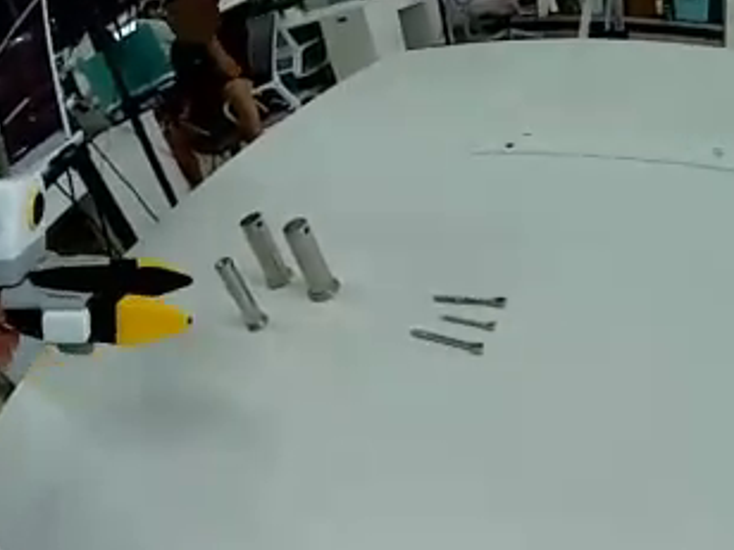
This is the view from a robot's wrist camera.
Of the spot at x=413, y=279 and the spot at x=651, y=391, the camera is farther from the spot at x=413, y=279.
The estimated depth of the spot at x=446, y=484 from the camera is 9 inches.
Measured from the camera, the farther of the spot at x=253, y=355 and the spot at x=425, y=341 is the spot at x=253, y=355.
Going straight from the spot at x=253, y=355 to the spot at x=413, y=279 covers 5 inches.
In this image, the depth of the spot at x=175, y=308 is roughly 13 inches.
